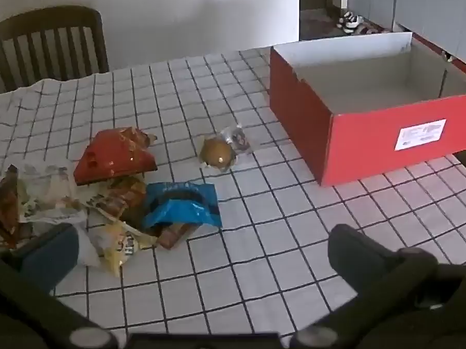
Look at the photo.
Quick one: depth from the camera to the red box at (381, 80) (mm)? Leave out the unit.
633
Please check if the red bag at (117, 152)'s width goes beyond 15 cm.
no
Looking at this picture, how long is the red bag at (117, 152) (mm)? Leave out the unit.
91
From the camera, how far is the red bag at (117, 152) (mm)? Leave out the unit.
472
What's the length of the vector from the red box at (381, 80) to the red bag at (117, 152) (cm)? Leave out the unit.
47.0
